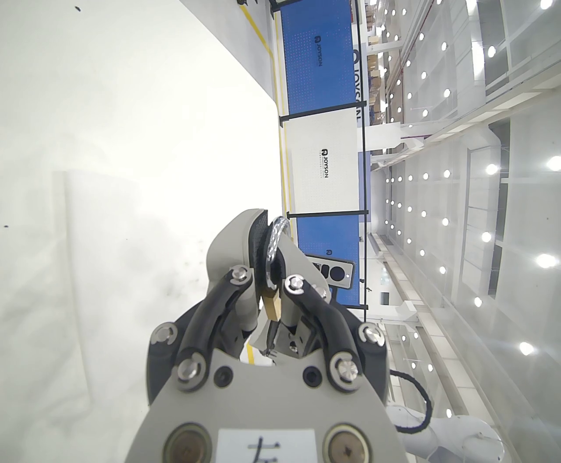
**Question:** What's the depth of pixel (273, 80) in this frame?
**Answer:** approximately 2.70 meters

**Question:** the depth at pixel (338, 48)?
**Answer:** approximately 2.52 meters

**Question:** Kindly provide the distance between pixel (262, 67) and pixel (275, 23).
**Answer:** approximately 0.98 meters

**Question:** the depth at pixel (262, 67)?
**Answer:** approximately 2.32 meters

